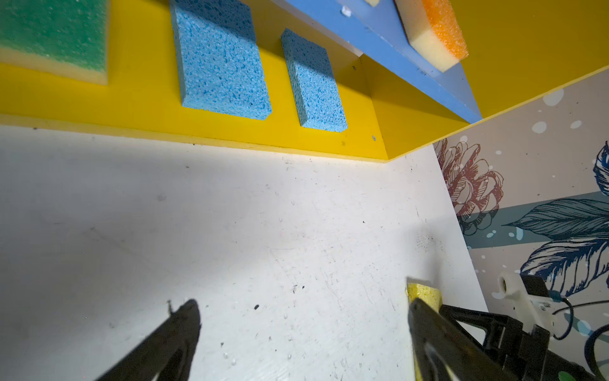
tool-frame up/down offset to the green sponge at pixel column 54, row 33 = up: 4.1 inches
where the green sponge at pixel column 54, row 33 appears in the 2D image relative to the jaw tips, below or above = above
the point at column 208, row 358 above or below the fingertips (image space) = below
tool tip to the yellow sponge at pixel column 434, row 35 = 7.0 inches
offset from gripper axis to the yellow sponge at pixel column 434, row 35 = right: 3.6 inches, up: 4.2 inches
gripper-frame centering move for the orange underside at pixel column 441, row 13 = right: 3.7 inches, up: 4.7 inches
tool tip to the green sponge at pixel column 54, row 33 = 7.5 inches
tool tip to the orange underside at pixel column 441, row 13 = 7.4 inches
